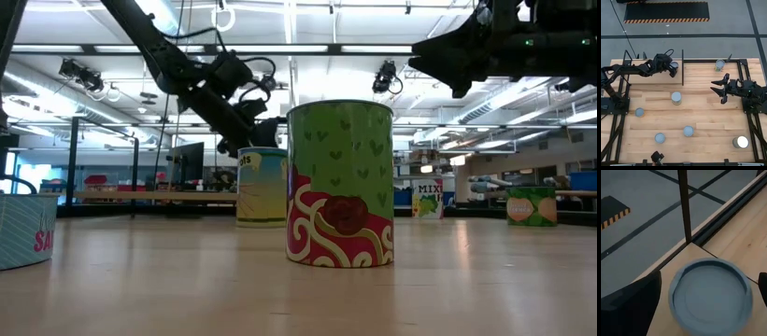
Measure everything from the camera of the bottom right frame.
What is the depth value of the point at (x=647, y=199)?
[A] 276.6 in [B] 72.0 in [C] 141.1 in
[B] 72.0 in

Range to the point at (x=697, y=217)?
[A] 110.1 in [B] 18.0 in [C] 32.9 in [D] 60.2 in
[D] 60.2 in

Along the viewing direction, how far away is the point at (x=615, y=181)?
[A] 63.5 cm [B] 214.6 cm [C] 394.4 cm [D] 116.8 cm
[B] 214.6 cm

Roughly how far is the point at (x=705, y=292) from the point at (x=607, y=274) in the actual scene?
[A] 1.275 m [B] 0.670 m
[A] 1.275 m

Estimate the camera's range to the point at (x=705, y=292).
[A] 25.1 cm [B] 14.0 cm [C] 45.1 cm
[B] 14.0 cm

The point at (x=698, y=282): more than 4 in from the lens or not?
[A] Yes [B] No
[A] Yes

